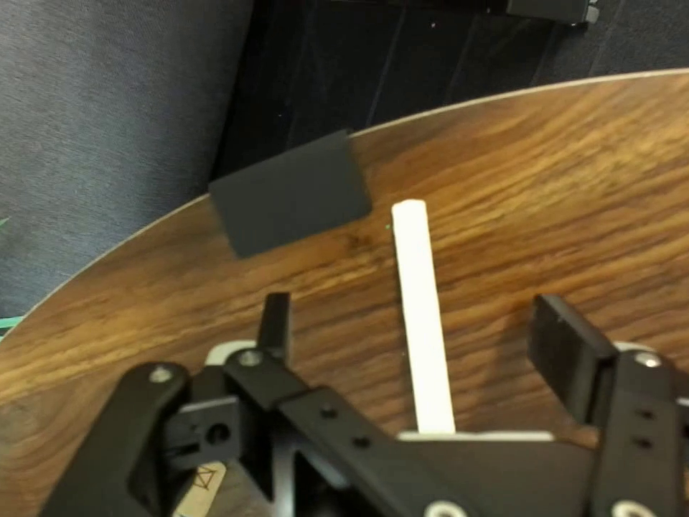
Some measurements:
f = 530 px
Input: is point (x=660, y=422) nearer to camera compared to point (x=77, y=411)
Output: Yes.
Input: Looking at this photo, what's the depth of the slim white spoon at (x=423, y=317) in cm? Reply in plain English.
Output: The slim white spoon at (x=423, y=317) lies at roughly 18.0 cm from the camera.
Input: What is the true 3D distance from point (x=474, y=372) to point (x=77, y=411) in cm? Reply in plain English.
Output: Between point (x=474, y=372) and point (x=77, y=411), the distance is 15.4 cm.
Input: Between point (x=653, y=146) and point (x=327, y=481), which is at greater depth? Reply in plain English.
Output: Checking point (x=653, y=146) against point (x=327, y=481), the farther from the camera turns out to be point (x=653, y=146).
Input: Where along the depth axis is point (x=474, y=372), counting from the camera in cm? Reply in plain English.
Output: The distance from the camera to point (x=474, y=372) is 18.5 cm.
